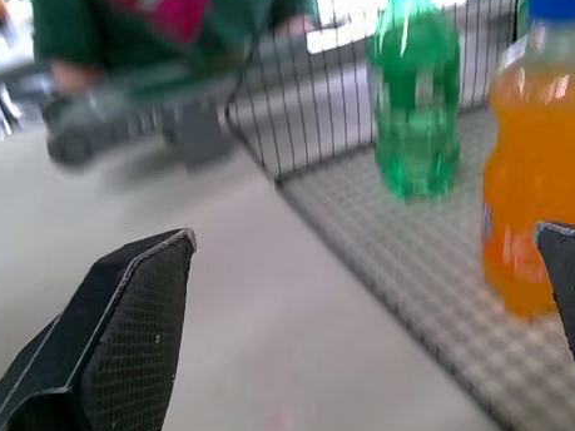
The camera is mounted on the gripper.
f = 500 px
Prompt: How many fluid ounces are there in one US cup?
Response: There are 8 US fluid ounces in one US cup.

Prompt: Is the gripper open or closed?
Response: It is open.

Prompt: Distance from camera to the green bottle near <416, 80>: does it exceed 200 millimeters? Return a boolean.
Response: true

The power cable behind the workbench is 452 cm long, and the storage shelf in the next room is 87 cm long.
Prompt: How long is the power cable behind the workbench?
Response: The power cable behind the workbench is 452 cm long.

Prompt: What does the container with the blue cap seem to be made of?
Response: It seems to be made of clear plastic.

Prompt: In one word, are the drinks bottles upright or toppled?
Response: Upright

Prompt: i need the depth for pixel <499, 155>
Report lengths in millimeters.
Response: Relative to the camera, pixel <499, 155> sits at a depth of 237 millimeters.

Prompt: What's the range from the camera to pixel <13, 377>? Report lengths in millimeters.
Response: Pixel <13, 377> lies at roughly 60 millimeters from the camera.

